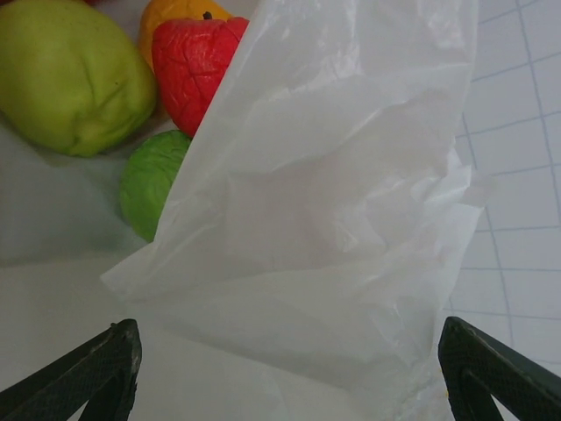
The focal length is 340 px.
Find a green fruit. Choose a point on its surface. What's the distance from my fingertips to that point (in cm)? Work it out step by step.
Where the fingertips would meet: pixel (291, 336), depth ≈ 9.5 cm
Green fruit: pixel (152, 167), depth ≈ 17.1 cm
Forward = object depth − fingertip depth = 17.1 − 9.5 = 7.6 cm
Right of the fingertips ≈ -6.8 cm
Down from the fingertips ≈ -5.7 cm
Distance = √(forward² + right² + down²) = √(7.6² + (-6.8)² + (-5.7)²) = 11.7 cm
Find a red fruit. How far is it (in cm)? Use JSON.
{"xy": [194, 50], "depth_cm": 15.6}
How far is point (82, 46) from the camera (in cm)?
14.0
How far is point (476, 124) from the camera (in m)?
0.446
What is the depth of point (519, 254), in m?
0.466
